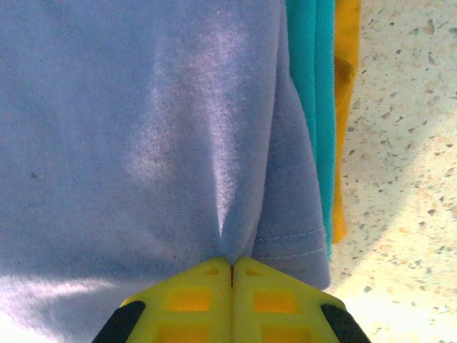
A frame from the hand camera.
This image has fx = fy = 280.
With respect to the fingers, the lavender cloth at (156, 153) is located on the left.
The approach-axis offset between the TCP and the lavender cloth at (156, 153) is 2 cm.
